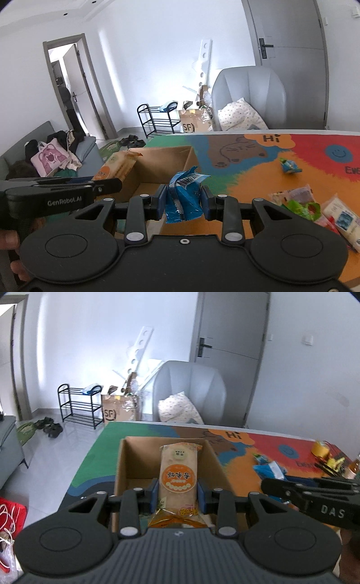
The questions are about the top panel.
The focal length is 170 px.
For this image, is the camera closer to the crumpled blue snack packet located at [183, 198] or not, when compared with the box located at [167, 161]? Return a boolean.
True
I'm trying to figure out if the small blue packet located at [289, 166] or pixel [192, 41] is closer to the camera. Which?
The small blue packet located at [289, 166]
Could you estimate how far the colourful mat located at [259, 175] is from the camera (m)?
0.350 meters
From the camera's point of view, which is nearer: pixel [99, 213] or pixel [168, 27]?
Pixel [99, 213]
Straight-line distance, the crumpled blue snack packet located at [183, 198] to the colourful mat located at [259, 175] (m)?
0.282 meters
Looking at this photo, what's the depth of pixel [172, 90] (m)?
2.164 meters
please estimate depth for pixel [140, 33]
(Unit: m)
1.867 meters
